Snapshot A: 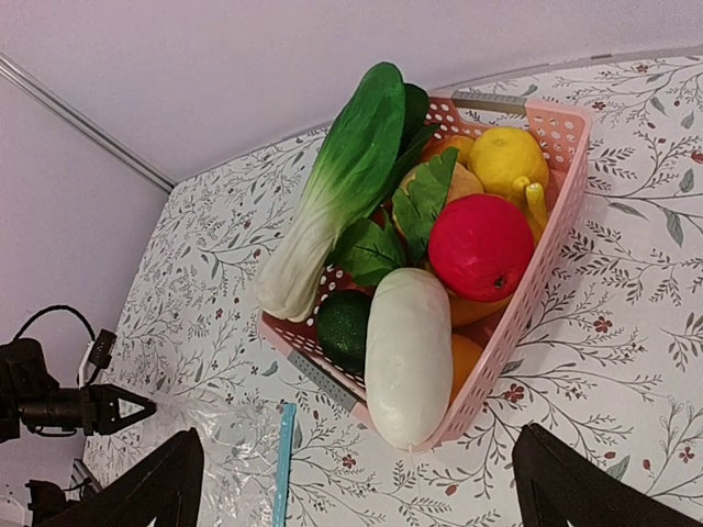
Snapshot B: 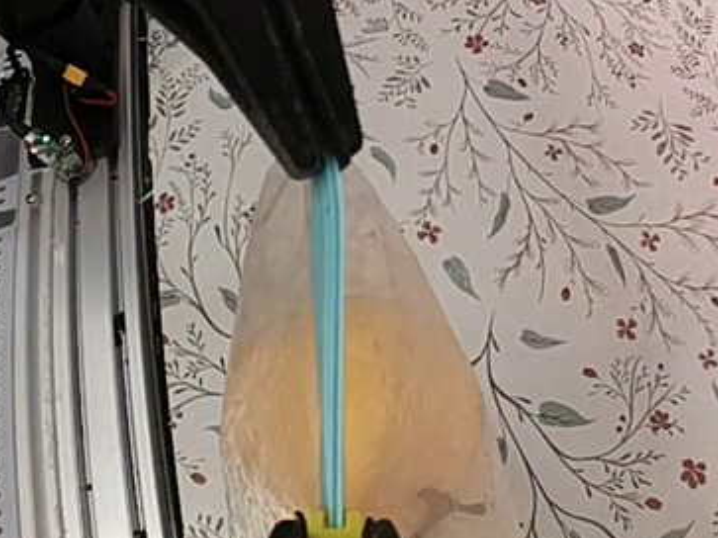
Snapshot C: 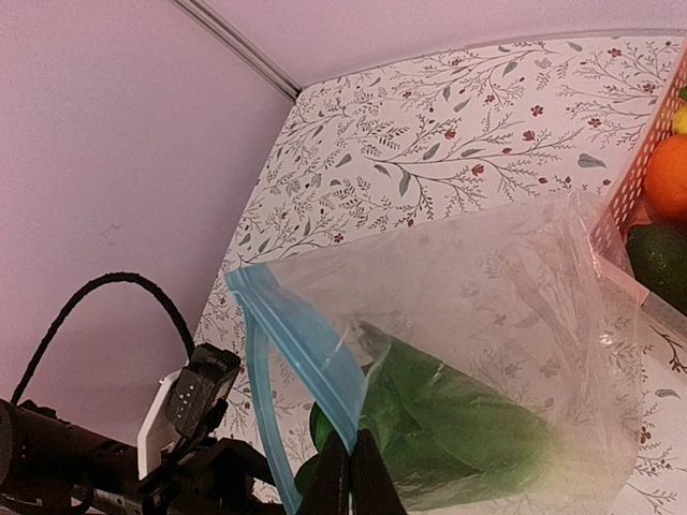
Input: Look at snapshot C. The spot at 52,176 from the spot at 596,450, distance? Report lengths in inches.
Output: 30.0 inches.
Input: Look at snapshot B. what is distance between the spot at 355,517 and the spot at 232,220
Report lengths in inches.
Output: 13.4 inches.
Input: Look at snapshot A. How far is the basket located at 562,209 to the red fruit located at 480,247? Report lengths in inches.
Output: 2.9 inches.
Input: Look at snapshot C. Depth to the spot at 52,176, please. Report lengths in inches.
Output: 17.5 inches.
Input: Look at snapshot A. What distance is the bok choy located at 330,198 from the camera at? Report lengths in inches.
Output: 11.7 inches.
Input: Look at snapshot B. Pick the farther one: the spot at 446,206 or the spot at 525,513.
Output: The spot at 446,206.
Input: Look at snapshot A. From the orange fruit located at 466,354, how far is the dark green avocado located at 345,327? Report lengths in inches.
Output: 4.3 inches.
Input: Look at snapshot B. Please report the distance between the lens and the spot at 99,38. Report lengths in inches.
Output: 17.9 inches.
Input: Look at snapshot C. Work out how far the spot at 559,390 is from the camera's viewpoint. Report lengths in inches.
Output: 10.3 inches.
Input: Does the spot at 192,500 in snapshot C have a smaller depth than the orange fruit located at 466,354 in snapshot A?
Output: Yes.
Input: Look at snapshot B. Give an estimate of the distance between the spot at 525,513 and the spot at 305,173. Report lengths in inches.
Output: 11.1 inches.
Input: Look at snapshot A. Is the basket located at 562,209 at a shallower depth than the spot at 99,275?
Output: Yes.
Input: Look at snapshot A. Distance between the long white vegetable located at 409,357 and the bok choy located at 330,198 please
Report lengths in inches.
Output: 5.7 inches.
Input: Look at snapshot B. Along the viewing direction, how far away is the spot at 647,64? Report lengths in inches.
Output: 18.1 inches.
